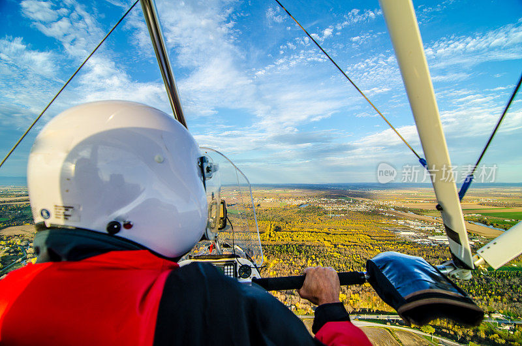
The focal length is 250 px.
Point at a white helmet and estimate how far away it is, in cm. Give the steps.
Pixel: (120, 175)
Endpoints: (32, 147), (218, 199)
Apparent span = √((218 − 32)² + (199 − 147)²) = 193 px
Actual span ≈ 28.1 cm
Depth = focal length × actual span / apparent span = 250 × 28.1 / 193 = 36.4 cm
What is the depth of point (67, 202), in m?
0.330
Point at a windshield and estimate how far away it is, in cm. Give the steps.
Pixel: (237, 213)
Endpoints: (221, 153), (241, 256)
Apparent span = √((241 − 221)² + (256 − 153)²) = 105 px
Actual span ≈ 37.7 cm
Depth = focal length × actual span / apparent span = 250 × 37.7 / 105 = 89.8 cm
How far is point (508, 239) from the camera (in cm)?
55.2
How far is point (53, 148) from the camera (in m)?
0.343
